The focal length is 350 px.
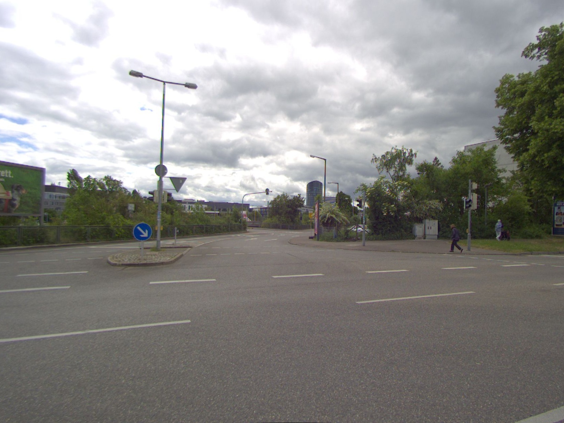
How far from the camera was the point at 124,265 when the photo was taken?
1079cm

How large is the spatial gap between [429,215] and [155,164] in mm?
19962

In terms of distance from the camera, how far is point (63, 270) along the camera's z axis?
9807 millimetres

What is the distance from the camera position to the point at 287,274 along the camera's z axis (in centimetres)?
919

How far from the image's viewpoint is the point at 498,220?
95.5 ft

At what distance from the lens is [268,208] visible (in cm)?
7512

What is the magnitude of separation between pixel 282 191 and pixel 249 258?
65125 mm

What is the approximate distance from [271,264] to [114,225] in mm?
19938

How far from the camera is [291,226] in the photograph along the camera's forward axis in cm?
7440

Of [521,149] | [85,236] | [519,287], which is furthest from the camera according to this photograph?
[521,149]

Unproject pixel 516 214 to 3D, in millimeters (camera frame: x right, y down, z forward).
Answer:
(20965, 284, 30307)

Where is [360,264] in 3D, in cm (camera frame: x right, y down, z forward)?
(267, 172, 1167)

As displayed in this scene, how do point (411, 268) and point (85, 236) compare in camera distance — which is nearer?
point (411, 268)

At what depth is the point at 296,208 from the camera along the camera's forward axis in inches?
3079

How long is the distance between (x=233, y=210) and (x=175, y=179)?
1405 inches

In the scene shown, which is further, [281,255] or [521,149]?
[521,149]

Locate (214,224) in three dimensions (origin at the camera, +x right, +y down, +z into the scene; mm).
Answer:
(-8350, 1486, 43529)

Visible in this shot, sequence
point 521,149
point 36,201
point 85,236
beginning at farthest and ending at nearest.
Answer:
point 521,149, point 85,236, point 36,201

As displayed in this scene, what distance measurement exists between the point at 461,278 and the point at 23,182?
23.0 m

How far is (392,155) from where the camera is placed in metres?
25.5

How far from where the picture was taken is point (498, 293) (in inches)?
273

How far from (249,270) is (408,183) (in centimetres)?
1989

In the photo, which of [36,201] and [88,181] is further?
[88,181]
